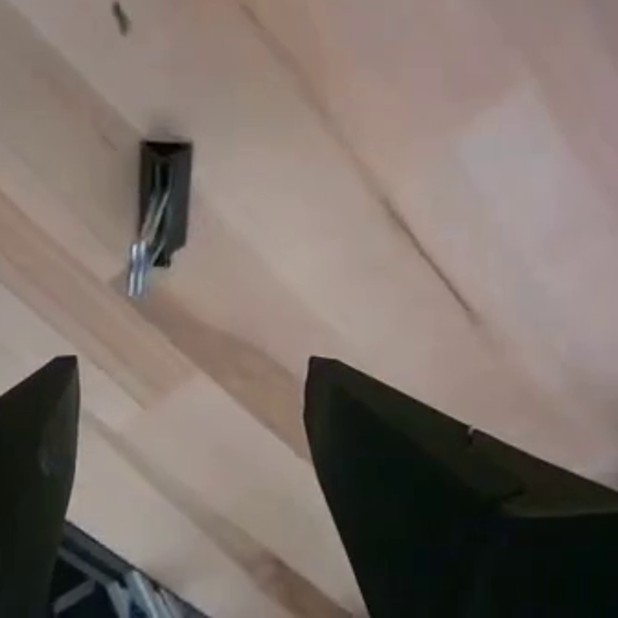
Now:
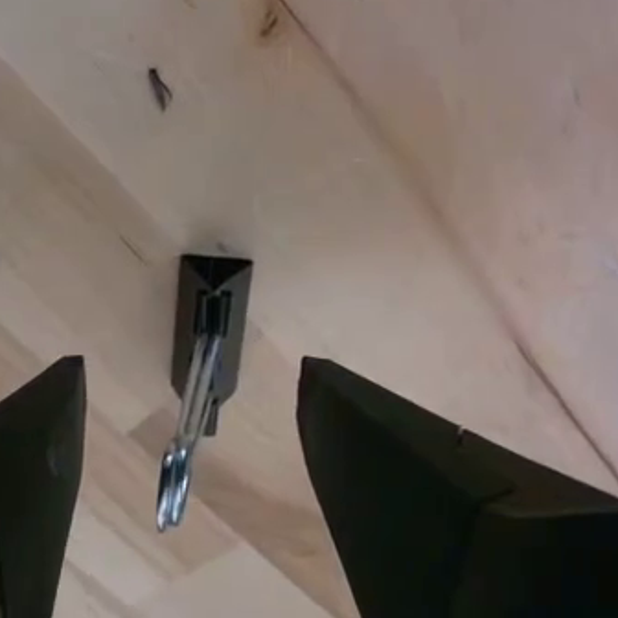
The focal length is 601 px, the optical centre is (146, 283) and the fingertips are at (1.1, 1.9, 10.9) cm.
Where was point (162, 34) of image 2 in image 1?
out of view
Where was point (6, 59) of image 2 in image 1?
out of view
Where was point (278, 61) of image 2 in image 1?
out of view
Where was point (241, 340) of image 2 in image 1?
[187, 203]
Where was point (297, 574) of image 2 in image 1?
[240, 394]
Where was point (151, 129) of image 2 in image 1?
[117, 49]
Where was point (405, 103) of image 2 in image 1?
[293, 27]
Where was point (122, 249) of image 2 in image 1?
[99, 140]
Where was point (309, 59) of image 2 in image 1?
out of view
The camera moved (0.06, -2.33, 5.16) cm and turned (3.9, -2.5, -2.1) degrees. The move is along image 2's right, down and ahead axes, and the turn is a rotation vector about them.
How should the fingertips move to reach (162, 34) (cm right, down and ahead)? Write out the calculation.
Match in image 1: out of view, so can't triangulate
Estimated depth ≈ 10.9 cm
Right of the camera = (x − centre x) × depth / focal length = (162 − 146) × 10.9 / 601 = 0.3 cm
Down from the camera = (y − centre y) × depth / focal length = (34 − 283) × 10.9 / 601 = -4.5 cm
From the fingertips = (right, down, depth) − fingertips = (0.3, -4.5, 10.9) − (1.1, 1.9, 10.9) = (-0.8, -6.4, 0.0) cm
Between the fingers? no
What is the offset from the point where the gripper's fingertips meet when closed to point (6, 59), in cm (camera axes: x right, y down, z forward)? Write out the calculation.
Match in image 1: out of view, so can't triangulate
Estimated depth ≈ 11.3 cm
Right of the camera = (x − centre x) × depth / focal length = (6 − 146) × 11.3 / 601 = -2.6 cm
Down from the camera = (y − centre y) × depth / focal length = (59 − 283) × 11.3 / 601 = -4.2 cm
From the fingertips = (right, down, depth) − fingertips = (-2.6, -4.2, 11.3) − (1.1, 1.9, 10.9) = (-3.7, -6.1, 0.4) cm
Between the fingers? no
